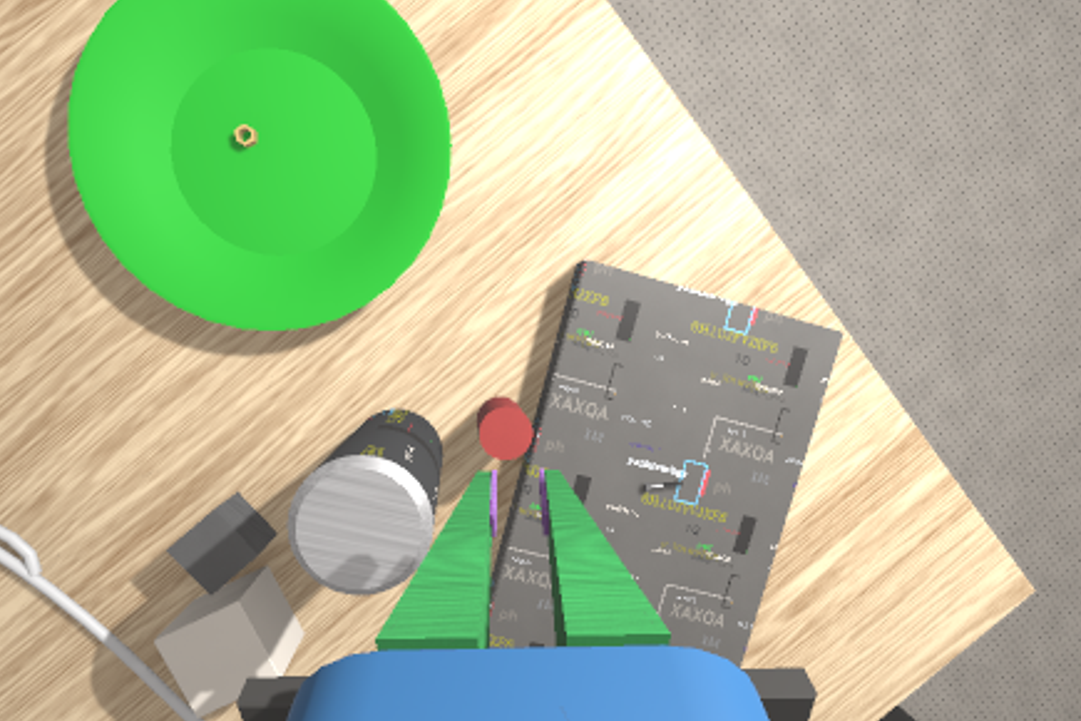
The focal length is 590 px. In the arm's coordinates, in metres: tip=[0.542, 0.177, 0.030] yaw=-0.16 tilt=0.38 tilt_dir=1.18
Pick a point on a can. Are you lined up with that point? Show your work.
Can: at (369, 505)
Spot straight below the gripper: (493, 416)
Gap right in the picture ≈ -0.051 m
Gap up in the picture ≈ -0.017 m
Picture right, in the arm's axes = (cos(yaw), sin(yaw)) = (cos(-0.16), sin(-0.16)) = (0.987, -0.159)
Picture up, in the arm's axes = (-sin(yaw), cos(yaw)) = (0.159, 0.987)
Move = gap right · picture right + gap up · picture up = -0.051 · (0.987, -0.159) + (-0.017) · (0.159, 0.987) = (-0.053, -0.009) m
Goal = tip + move = (0.542, 0.177) + (-0.053, -0.009) = (0.489, 0.168) m
Distance to move = √((-0.053)² + (-0.009)²) = 0.054 m
Lined up (within 0.02 m)? 0.054 ≥ 0.02, so no
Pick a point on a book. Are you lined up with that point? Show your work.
Book: at (667, 421)
Spot straight below the gripper: (493, 416)
Gap right in the picture ≈ 0.098 m
Gap up in the picture ≈ -0.010 m
Picture right, in the arm's axes = (cos(yaw), sin(yaw)) = (cos(-0.16), sin(-0.16)) = (0.987, -0.159)
Picture up, in the arm's axes = (-sin(yaw), cos(yaw)) = (0.159, 0.987)
Move = gap right · picture right + gap up · picture up = 0.098 · (0.987, -0.159) + (-0.010) · (0.159, 0.987) = (0.095, -0.025) m
Goal = tip + move = (0.542, 0.177) + (0.095, -0.025) = (0.637, 0.152) m
Distance to move = √(0.095² + (-0.025)²) = 0.098 m
Lined up (within 0.02 m)? 0.098 ≥ 0.02, so no
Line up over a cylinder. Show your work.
Cylinder: at (503, 428)
Spot straight below the gripper: (493, 416)
Gap right in the picture ≈ 0.005 m
Gap up in the picture ≈ -0.006 m
Picture right, in the arm's axes = (cos(yaw), sin(yaw)) = (cos(-0.16), sin(-0.16)) = (0.987, -0.159)
Picture up, in the arm's axes = (-sin(yaw), cos(yaw)) = (0.159, 0.987)
Move = gap right · picture right + gap up · picture up = 0.005 · (0.987, -0.159) + (-0.006) · (0.159, 0.987) = (0.004, -0.007) m
Goal = tip + move = (0.542, 0.177) + (0.004, -0.007) = (0.546, 0.170) m
Distance to move = √(0.004² + (-0.007)²) = 0.008 m
Lined up before moving (within 0.02 m)? 0.008 < 0.02, so yes
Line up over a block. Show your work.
Block: at (222, 543)
Spot straight below the gripper: (493, 416)
Gap right in the picture ≈ -0.144 m
Gap up in the picture ≈ -0.064 m
Picture right, in the arm's axes = (cos(yaw), sin(yaw)) = (cos(-0.16), sin(-0.16)) = (0.987, -0.159)
Picture up, in the arm's axes = (-sin(yaw), cos(yaw)) = (0.159, 0.987)
Move = gap right · picture right + gap up · picture up = -0.144 · (0.987, -0.159) + (-0.064) · (0.159, 0.987) = (-0.152, -0.040) m
Goal = tip + move = (0.542, 0.177) + (-0.152, -0.040) = (0.390, 0.137) m
Distance to move = √((-0.152)² + (-0.040)²) = 0.157 m
Lined up before moving (within 0.02 m)? 0.157 ≥ 0.02, so no
